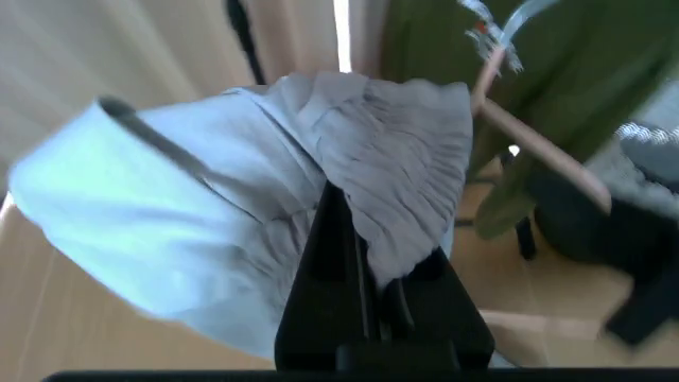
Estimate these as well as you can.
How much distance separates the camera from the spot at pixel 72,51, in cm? 79.1 centimeters
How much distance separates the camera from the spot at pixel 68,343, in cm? 115.0 centimeters
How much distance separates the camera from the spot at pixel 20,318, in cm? 116.8 centimeters
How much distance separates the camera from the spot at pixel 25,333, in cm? 115.4 centimeters
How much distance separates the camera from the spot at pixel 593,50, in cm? 39.4 centimeters
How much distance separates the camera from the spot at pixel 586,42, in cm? 39.8 centimeters
